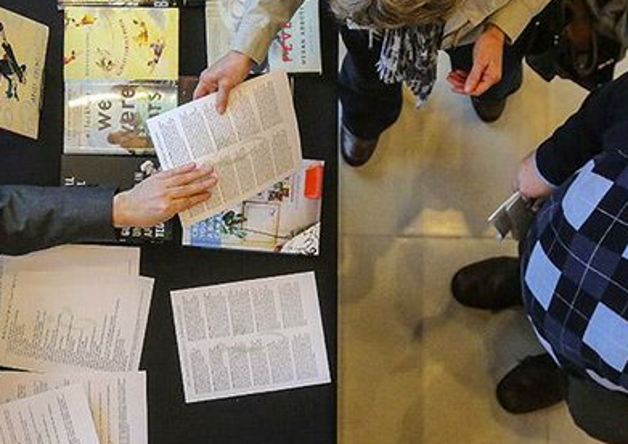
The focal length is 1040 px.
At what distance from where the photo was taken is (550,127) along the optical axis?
8.94 feet

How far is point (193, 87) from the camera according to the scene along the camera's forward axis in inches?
78.5

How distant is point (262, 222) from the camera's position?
6.39 ft

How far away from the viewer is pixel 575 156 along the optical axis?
2005mm

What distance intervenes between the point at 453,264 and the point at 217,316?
0.91 m

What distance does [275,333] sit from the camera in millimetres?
1927

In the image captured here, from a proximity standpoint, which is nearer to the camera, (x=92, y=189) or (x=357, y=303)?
(x=92, y=189)

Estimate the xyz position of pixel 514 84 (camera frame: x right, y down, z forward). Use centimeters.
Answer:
(47, -32, 251)

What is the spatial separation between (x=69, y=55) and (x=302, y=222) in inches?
21.5

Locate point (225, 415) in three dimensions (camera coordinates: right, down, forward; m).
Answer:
(-0.16, 0.36, 1.91)

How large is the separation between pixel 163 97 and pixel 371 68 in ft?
1.54

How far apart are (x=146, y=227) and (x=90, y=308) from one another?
18 cm

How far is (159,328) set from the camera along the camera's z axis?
1913 mm

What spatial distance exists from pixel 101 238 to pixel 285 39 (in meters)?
0.51

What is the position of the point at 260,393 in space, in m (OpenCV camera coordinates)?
(-0.10, 0.32, 1.91)

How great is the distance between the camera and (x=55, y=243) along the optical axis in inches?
74.1

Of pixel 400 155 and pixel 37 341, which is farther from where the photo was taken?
pixel 400 155

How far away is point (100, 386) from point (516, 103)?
137 centimetres

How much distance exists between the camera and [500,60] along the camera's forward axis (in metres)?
1.99

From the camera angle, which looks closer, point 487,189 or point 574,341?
point 574,341

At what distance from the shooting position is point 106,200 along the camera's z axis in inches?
73.8
